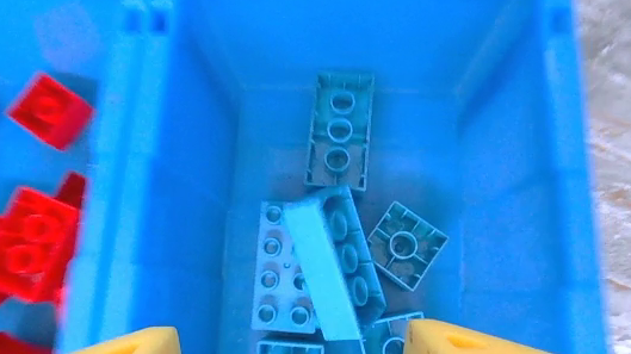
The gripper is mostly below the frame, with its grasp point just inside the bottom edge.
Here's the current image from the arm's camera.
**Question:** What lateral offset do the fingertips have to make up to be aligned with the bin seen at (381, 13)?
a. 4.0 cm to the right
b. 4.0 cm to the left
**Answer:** a.

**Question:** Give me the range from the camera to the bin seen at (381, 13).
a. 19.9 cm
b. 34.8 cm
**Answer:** a.

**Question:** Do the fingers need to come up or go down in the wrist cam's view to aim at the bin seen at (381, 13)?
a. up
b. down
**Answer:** a.

